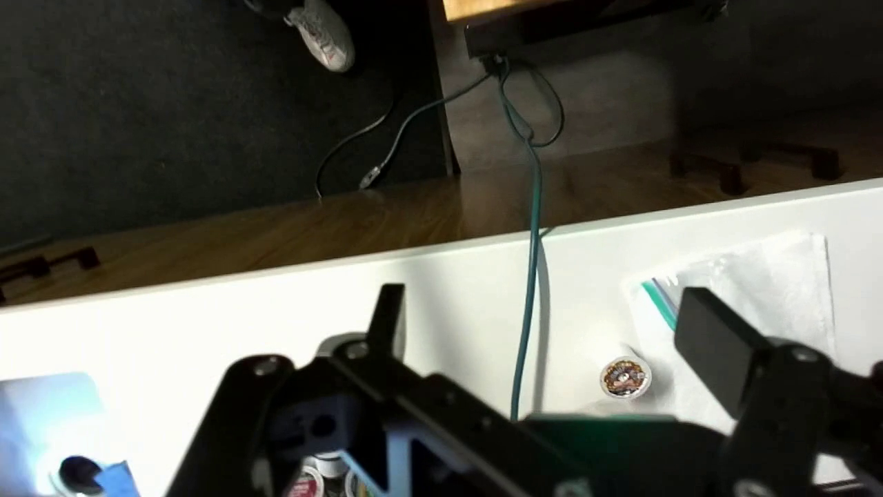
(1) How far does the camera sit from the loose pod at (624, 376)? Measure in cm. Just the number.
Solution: 50
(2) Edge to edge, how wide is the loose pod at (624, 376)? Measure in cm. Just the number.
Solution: 5
